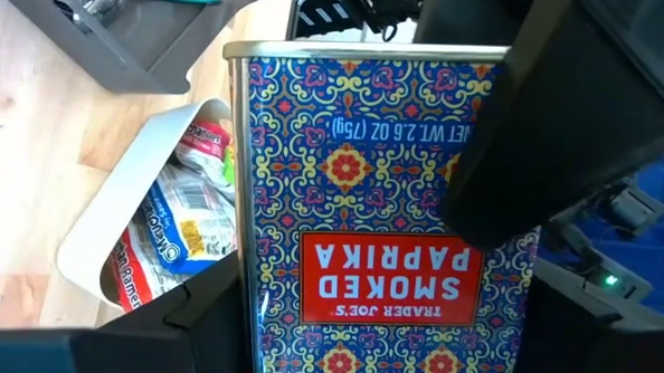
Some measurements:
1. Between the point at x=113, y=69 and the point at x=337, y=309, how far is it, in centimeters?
Approx. 30.5 centimeters.
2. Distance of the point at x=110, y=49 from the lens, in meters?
Approx. 0.261 meters.
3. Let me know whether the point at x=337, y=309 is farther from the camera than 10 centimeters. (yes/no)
No.
